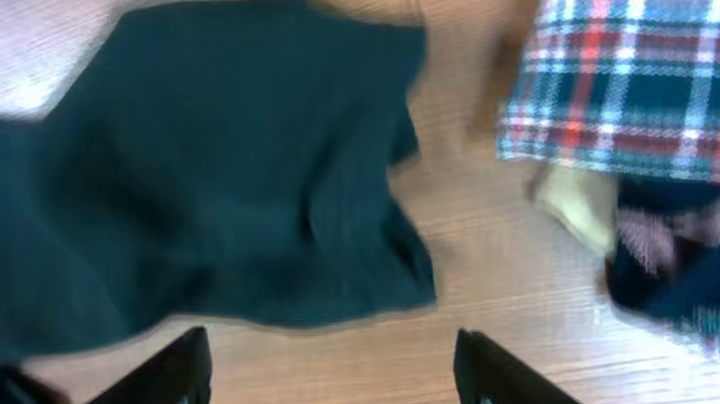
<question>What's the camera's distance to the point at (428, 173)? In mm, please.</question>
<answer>I'd estimate 206 millimetres.</answer>
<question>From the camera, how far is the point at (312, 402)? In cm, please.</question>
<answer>I'd say 23.9 centimetres.</answer>
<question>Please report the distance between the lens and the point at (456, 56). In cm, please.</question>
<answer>19.4 centimetres from the camera.</answer>
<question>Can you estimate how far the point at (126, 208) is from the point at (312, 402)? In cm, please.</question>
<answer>It comes to 15.6 centimetres.</answer>
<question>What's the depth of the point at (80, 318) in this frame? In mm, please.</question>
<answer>236 millimetres.</answer>
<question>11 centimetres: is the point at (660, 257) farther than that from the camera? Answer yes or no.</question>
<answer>yes</answer>
